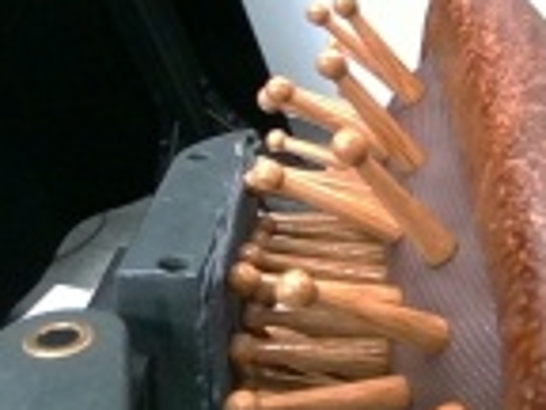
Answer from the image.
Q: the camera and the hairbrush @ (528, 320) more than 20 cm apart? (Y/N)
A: N.
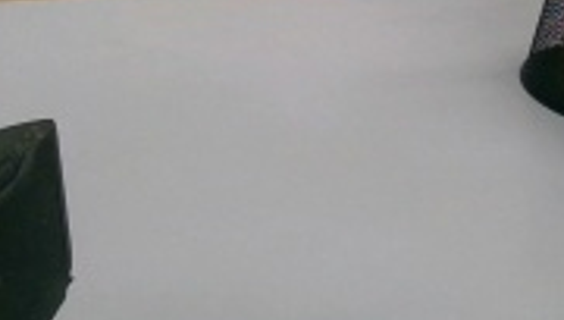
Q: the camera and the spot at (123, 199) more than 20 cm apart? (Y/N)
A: Y.
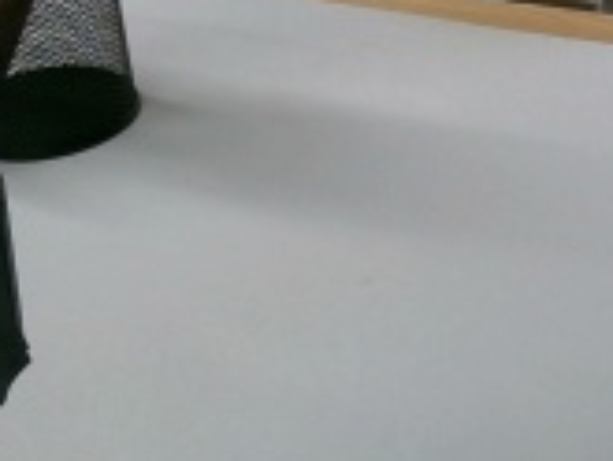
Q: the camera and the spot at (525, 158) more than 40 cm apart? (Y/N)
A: N.
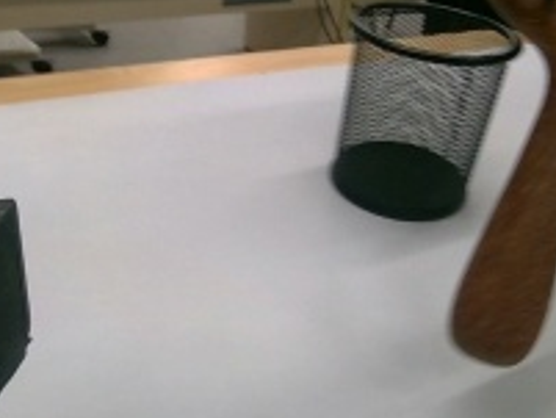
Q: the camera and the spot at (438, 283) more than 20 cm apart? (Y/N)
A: Y.
